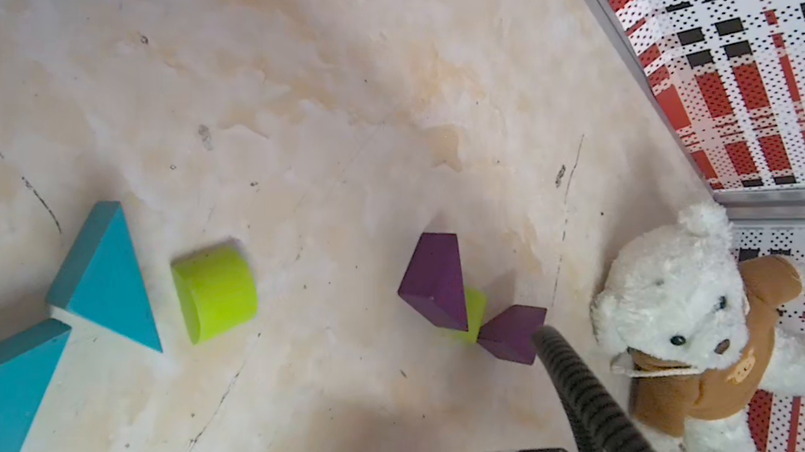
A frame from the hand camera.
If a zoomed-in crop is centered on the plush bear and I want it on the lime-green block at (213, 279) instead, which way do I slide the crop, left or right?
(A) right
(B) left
(B) left
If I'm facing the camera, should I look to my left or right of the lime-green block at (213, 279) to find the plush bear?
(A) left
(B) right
(A) left
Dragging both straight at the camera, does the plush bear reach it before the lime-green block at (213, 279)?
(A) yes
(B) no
(B) no
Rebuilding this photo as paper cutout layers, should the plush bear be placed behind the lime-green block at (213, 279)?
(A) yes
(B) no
(A) yes
